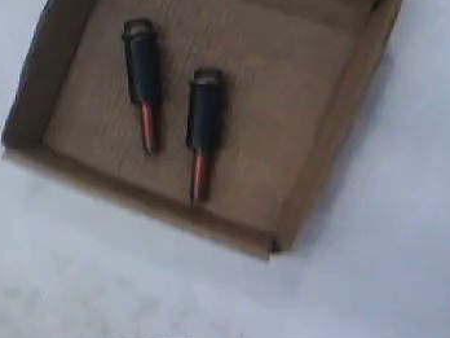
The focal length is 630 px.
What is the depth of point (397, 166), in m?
0.343
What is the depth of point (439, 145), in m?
0.340
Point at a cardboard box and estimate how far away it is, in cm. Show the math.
Location: (291, 12)
Edges: (47, 2), (351, 120)
Size in pixels = √((351 − 47)² + (120 − 2)²) = 326 px
Physical size ≈ 17.0 cm
Distance from the camera = focal length × physical size ÷ size in pixels = 630 × 17.0 ÷ 326 = 32.9 cm
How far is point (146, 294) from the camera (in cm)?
36.5
